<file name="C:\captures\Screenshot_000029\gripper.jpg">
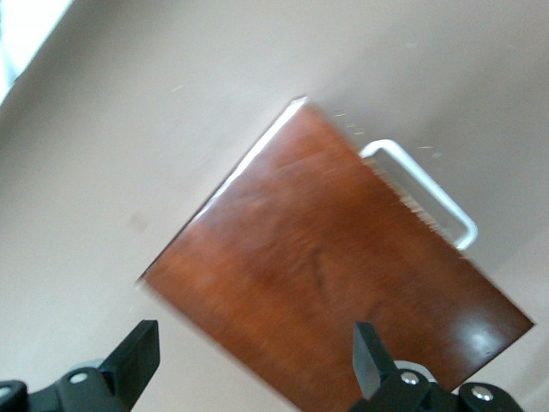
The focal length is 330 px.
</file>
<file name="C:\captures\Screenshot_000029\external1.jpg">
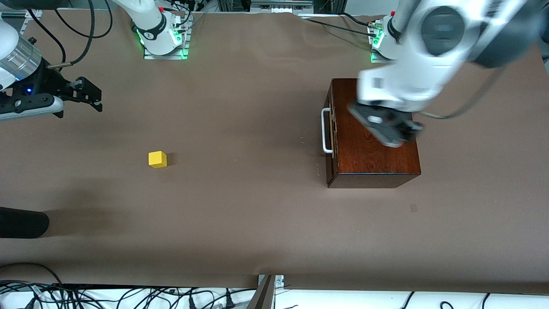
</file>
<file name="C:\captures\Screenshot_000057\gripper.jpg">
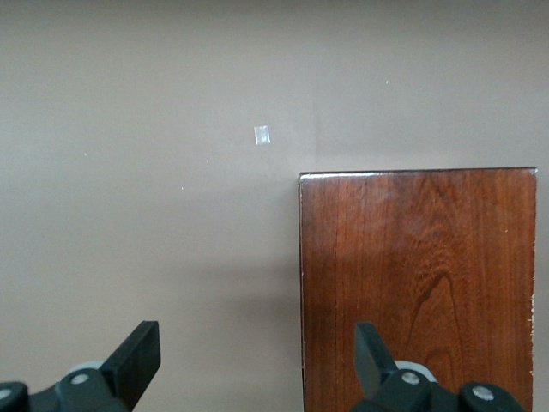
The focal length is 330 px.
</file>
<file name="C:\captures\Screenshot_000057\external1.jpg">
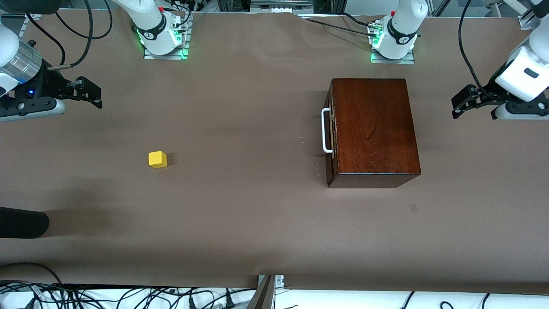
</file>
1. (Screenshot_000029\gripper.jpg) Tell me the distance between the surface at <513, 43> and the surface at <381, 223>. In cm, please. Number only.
37.1
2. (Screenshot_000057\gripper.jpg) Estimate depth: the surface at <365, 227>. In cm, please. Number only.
36.5
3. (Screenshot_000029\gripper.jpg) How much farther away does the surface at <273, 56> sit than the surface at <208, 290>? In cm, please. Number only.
13.8
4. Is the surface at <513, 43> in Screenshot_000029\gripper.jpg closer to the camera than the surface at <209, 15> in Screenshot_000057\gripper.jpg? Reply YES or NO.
YES
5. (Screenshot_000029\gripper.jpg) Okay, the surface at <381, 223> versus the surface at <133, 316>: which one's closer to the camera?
surface at <381, 223>
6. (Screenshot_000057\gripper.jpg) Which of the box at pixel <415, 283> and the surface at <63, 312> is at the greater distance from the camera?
surface at <63, 312>
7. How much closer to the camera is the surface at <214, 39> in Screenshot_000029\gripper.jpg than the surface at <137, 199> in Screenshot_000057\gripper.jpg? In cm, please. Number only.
9.0
